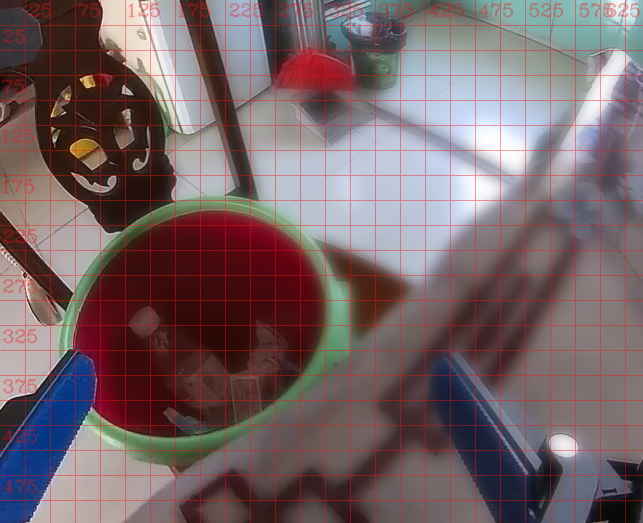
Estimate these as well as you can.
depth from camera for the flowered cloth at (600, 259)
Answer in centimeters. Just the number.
24.2
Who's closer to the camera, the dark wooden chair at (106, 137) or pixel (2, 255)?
dark wooden chair at (106, 137)
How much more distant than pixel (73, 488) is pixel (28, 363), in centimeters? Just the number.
19.9
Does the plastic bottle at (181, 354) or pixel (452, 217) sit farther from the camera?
pixel (452, 217)
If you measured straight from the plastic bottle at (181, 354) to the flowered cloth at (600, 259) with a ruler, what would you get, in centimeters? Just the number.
40.3
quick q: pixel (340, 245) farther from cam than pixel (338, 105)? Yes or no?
No
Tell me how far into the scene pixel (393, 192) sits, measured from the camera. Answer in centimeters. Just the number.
133.7
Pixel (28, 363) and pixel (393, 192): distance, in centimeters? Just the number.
127.3
